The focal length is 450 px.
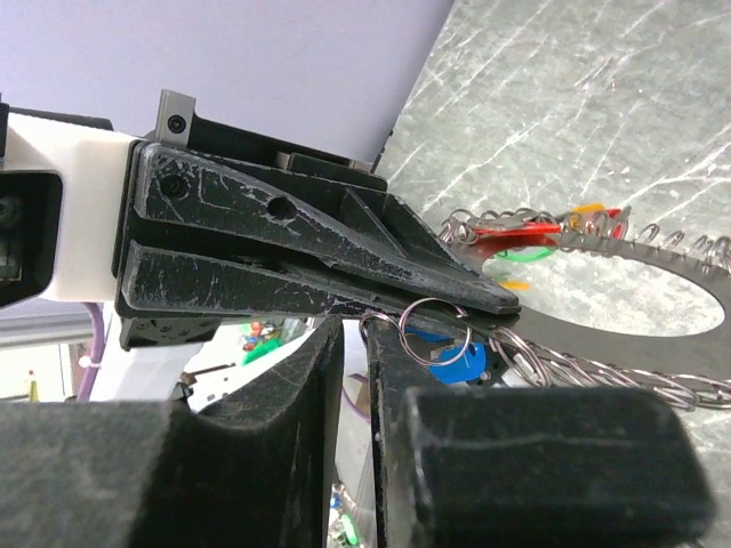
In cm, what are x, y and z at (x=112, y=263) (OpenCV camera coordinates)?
(-9.0, -0.3, 15.3)

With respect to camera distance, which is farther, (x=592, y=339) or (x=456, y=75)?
(x=456, y=75)

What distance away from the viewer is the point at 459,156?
571 millimetres

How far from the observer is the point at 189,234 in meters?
0.145

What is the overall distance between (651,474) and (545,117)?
19.97 inches

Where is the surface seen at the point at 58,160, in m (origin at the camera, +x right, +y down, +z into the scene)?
(-0.097, -0.034, 0.137)

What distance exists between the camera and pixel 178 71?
498mm

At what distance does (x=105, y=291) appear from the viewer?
0.510 feet

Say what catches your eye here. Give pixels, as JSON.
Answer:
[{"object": "blue tag", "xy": [451, 356]}, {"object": "small split ring", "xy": [434, 331]}]

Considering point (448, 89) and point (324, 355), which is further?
point (448, 89)

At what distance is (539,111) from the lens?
0.486 m

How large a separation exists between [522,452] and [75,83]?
567 mm

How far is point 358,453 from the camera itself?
0.750m

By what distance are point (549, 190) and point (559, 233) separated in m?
0.306

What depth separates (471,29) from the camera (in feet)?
1.807

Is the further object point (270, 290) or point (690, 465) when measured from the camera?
point (270, 290)

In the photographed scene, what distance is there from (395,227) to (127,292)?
0.101 m

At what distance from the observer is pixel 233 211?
140 mm
